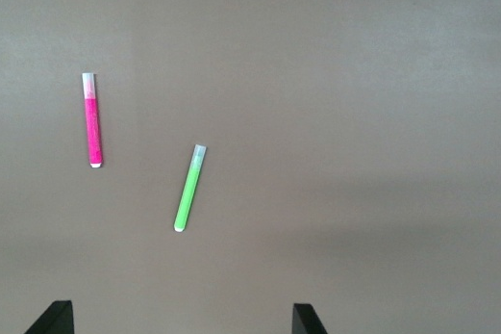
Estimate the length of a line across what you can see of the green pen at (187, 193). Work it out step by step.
Actual size ≈ 13.4 cm
Edges: (177, 231), (201, 145)
Apparent size = √((201 - 177)² + (231 - 145)²) = 89 px
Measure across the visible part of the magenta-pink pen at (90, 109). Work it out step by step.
Actual size ≈ 13.2 cm
Edges: (87, 73), (96, 167)
Apparent size = √((96 - 87)² + (167 - 73)²) = 94 px
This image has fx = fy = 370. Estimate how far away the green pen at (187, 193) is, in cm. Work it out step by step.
Distance = focal length · actual size / apparent size = 370 · 13.4 / 89 = 55.7 cm
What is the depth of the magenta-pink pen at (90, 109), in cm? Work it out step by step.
Distance = focal length · actual size / apparent size = 370 · 13.2 / 94 = 52.0 cm
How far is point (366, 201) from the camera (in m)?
0.557
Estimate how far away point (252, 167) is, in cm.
54.8
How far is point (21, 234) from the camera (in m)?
0.567
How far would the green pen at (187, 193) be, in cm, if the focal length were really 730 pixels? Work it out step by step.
Distance = focal length · actual size / apparent size = 730 · 13.4 / 89 = 109.9 cm
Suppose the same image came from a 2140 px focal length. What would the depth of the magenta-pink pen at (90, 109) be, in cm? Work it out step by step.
Distance = focal length · actual size / apparent size = 2140 · 13.2 / 94 = 300.5 cm
